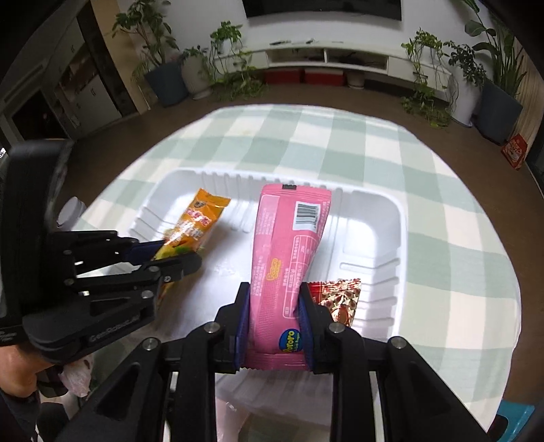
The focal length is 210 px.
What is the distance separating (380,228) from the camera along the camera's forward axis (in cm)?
17.2

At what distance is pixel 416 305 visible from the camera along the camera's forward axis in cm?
13.5

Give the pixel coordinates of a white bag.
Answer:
[78,377]

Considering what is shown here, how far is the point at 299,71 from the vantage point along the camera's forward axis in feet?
4.596

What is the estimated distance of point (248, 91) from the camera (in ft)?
4.871

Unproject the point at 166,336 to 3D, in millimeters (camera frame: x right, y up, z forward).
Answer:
(-97, -92, 156)

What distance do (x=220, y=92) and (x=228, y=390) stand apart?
2.142 m

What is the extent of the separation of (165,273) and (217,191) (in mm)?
124

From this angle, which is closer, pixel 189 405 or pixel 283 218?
pixel 189 405

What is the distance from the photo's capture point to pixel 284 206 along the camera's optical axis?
11.8cm

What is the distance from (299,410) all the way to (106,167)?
2.185 metres

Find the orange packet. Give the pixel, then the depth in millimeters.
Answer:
[201, 220], 168 millimeters

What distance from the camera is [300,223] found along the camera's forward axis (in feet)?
0.376

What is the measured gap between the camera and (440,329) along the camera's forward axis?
119 mm

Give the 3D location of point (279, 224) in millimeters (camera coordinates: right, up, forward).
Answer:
(4, 6, 113)

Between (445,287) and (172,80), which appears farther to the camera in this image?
(172,80)

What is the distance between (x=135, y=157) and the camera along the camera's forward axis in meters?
1.340

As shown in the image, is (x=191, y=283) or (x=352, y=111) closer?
(x=191, y=283)

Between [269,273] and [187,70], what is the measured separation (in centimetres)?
219.5

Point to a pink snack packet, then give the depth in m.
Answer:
(289, 244), 0.108 m

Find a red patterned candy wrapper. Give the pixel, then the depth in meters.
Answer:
(340,296), 0.139 meters
